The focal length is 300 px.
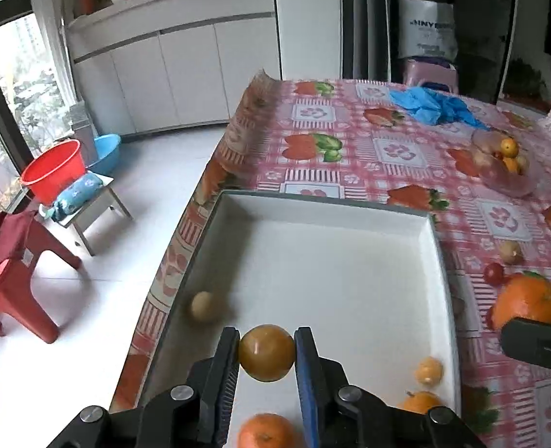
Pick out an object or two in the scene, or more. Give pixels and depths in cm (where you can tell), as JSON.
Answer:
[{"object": "red bucket", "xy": [52, 168]}, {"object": "clear bowl", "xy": [507, 184]}, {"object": "white tray", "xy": [361, 228], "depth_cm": 29.9}, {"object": "round tan fruit", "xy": [203, 308], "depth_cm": 22.0}, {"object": "small yellow-orange fruit", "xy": [267, 353], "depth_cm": 10.6}, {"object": "blue basin", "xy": [108, 152], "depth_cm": 142.7}]

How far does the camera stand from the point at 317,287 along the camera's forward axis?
25.5 cm

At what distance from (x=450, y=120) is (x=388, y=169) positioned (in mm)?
261

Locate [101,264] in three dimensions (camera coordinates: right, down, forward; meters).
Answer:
(-0.678, 0.144, 1.026)

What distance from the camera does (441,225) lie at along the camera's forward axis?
0.31m

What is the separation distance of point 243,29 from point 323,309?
1.40 meters

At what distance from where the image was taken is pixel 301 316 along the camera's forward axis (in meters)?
0.23

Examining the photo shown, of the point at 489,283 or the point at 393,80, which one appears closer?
the point at 489,283

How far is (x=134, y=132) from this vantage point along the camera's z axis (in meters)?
1.63

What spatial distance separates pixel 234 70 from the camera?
1.37m

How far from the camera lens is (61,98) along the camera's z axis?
1322 millimetres

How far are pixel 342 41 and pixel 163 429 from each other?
4.655 feet

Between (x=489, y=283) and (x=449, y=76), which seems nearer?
(x=489, y=283)

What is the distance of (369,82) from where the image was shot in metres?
0.63

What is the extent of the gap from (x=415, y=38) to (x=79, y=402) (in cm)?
191.5

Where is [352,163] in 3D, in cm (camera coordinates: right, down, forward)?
(10.3, -8.3, 39.2)

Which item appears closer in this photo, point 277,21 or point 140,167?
point 277,21

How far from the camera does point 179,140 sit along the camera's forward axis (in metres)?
1.63
